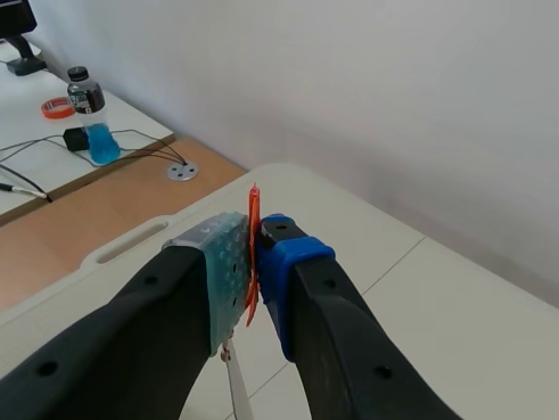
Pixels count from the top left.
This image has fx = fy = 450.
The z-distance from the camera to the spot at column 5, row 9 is 124 centimeters.
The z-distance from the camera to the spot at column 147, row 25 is 106 centimeters.
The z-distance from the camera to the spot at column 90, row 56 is 136 centimeters.
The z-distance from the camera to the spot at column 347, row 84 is 73 centimeters.
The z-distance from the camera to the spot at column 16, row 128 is 122 centimeters.
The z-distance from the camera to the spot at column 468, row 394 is 42 centimeters.
